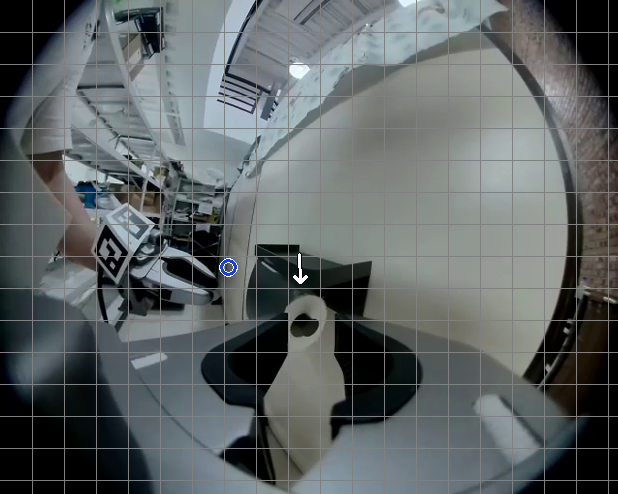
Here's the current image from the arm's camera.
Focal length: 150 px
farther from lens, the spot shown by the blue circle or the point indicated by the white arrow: the spot shown by the blue circle
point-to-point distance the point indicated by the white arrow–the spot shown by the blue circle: 144.7 cm
